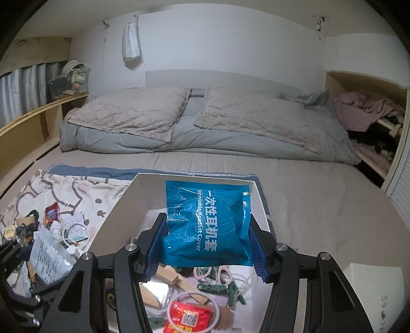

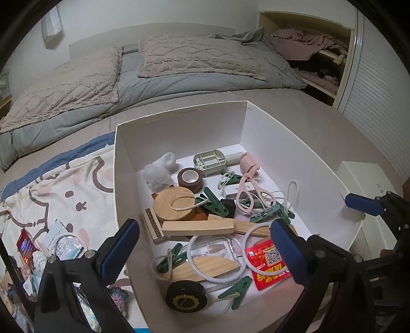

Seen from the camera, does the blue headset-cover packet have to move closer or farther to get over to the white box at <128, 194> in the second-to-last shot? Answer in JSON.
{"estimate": "farther"}
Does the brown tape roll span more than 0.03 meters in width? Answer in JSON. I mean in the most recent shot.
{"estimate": true}
